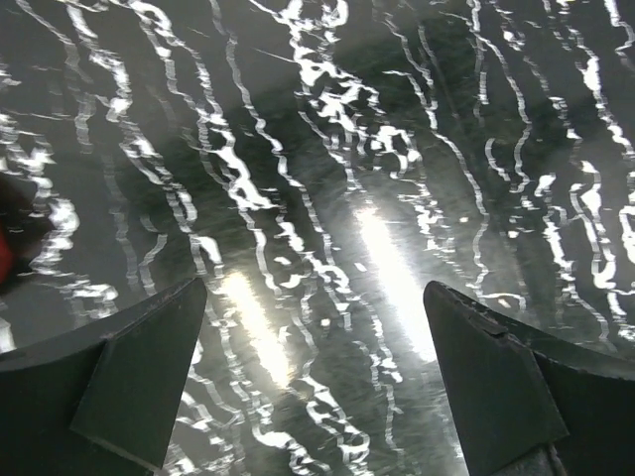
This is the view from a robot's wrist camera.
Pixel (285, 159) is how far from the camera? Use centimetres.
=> 33.3 cm
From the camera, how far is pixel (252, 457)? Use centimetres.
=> 36.2 cm
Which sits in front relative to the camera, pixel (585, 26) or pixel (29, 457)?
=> pixel (29, 457)
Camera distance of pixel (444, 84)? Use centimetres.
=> 33.3 cm
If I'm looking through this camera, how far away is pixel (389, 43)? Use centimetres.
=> 32.7 cm
